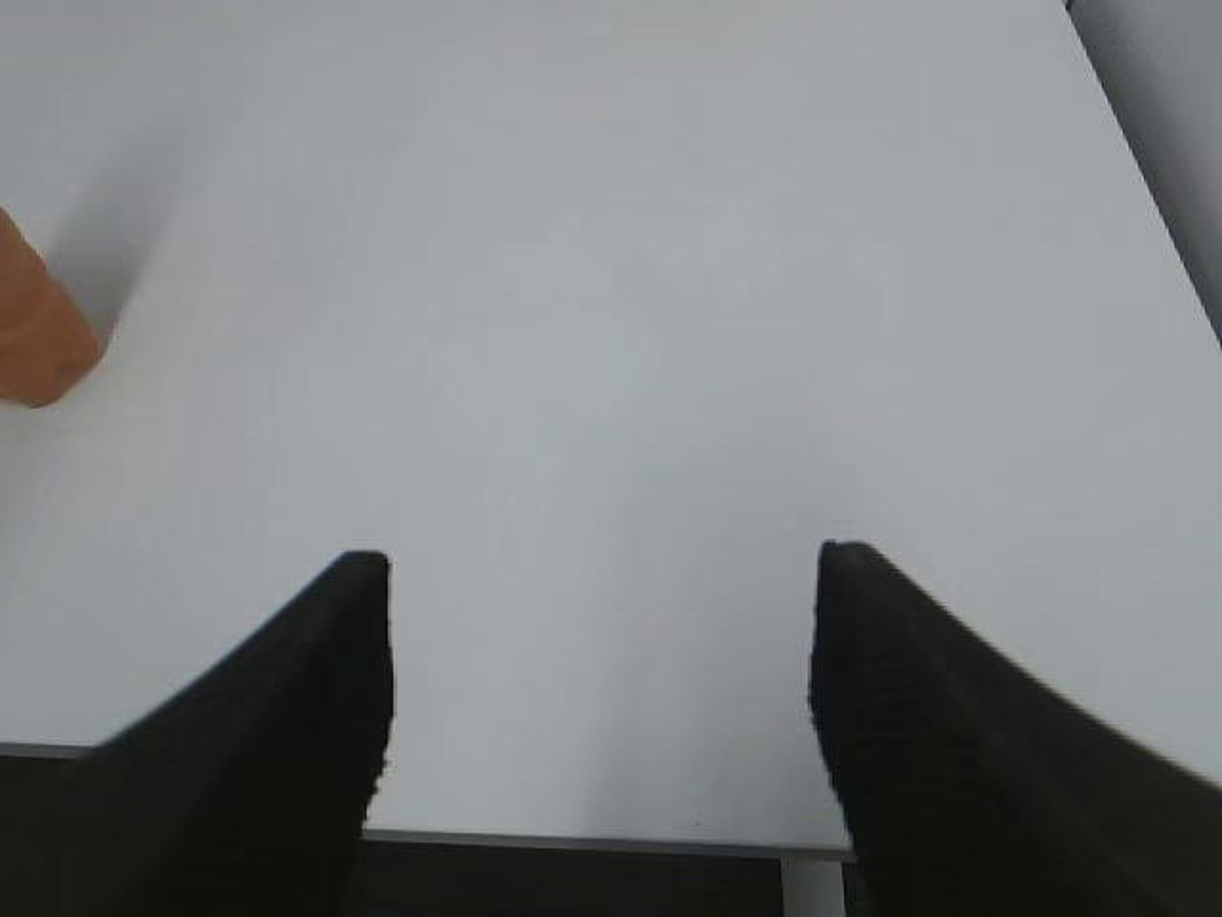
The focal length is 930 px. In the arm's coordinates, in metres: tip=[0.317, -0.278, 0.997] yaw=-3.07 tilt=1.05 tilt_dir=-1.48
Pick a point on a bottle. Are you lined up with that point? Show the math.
Bottle: at (35, 335)
Going straight down, the gripper lands: below the image
Gap right in the image ~ -0.259 m
Gap up in the image ~ 0.237 m
Image right, in the arm's axes = (cos(yaw), sin(yaw)) = (cos(-3.07), sin(-3.07)) = (-0.997, -0.072)
Image up, in the arm's axes = (-sin(yaw), cos(yaw)) = (0.072, -0.997)
Move = gap right * image right + gap up * image up = -0.259 * (-0.997, -0.072) + 0.237 * (0.072, -0.997) = (0.275, -0.218) m
Target = tip + move = (0.317, -0.278) + (0.275, -0.218) = (0.592, -0.496) m
Length of the move = sqrt(0.275**2 + (-0.218)**2) = 0.351 m
Lined up (within 0.02 m)? 0.351 >= 0.02, so no
